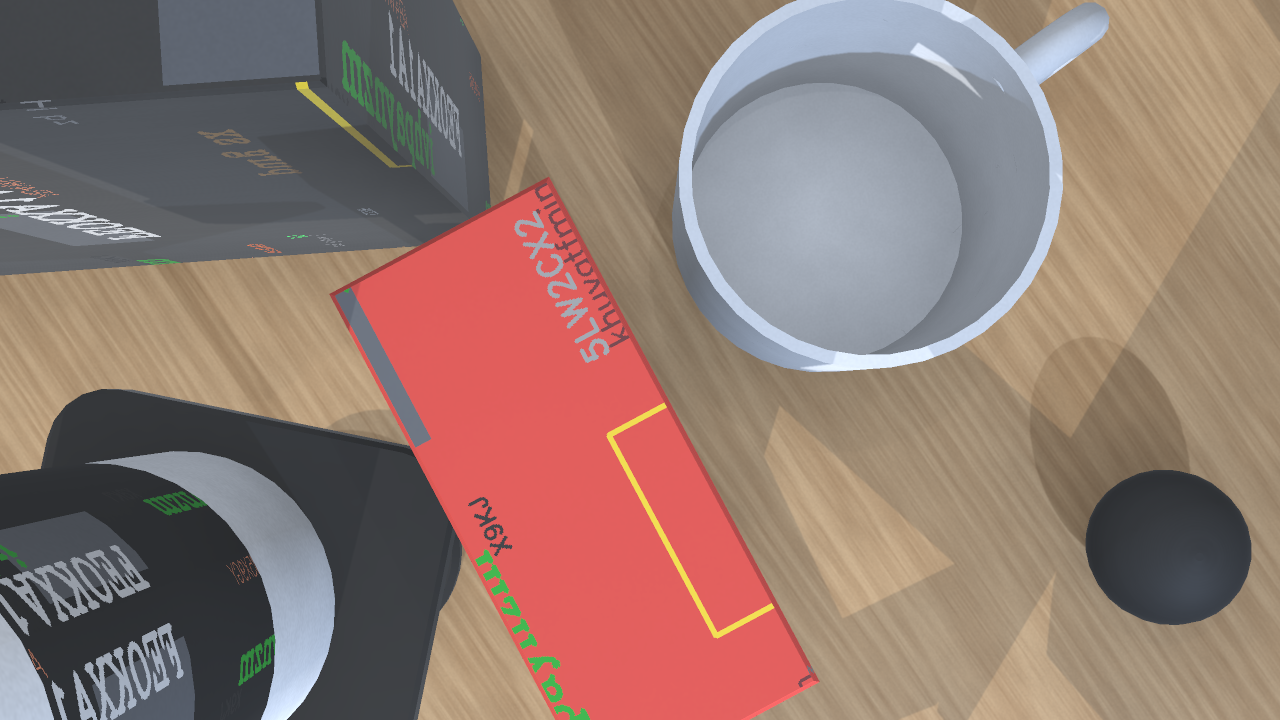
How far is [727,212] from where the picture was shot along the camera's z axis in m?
0.38

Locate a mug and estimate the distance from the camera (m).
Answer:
(871, 180), 0.380 m

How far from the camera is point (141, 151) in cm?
22.1

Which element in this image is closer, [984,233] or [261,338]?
[984,233]

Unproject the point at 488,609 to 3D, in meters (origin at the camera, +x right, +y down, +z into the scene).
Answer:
(-0.045, 0.074, 0.383)

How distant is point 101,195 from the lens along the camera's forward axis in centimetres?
26.2

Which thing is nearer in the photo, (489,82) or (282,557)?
(282,557)

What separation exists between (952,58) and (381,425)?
0.19m

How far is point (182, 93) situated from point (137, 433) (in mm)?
88

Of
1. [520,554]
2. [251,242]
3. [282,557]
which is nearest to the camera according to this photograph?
[520,554]

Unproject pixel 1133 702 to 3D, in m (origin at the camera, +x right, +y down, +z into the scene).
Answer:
(0.145, 0.101, 0.381)

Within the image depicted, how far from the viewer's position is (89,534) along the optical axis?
166 mm

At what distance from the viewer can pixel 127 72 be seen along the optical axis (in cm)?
18.5

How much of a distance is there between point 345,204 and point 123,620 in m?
0.15

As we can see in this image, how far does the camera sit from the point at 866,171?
380 mm

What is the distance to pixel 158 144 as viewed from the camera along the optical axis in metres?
0.22

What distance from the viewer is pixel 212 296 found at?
1.263 feet
